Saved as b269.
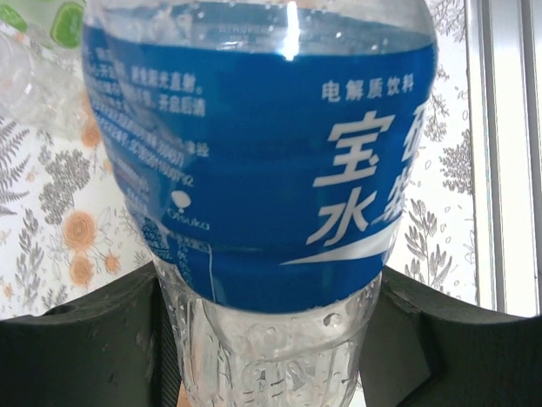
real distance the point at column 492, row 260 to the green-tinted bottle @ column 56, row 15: 0.445m
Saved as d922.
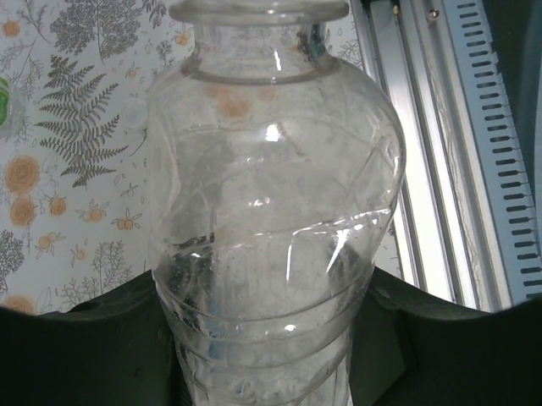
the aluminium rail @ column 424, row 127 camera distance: 0.320m
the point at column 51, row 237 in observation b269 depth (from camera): 0.366m
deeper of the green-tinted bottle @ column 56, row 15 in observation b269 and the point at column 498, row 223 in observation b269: The green-tinted bottle @ column 56, row 15 in observation b269
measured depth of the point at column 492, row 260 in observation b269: 0.272m
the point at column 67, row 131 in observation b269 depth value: 0.368m
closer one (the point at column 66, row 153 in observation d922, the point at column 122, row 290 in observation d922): The point at column 122, row 290 in observation d922
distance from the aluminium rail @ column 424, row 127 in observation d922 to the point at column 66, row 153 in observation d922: 0.368m
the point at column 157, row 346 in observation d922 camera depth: 0.084m
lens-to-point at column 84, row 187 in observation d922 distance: 0.343m
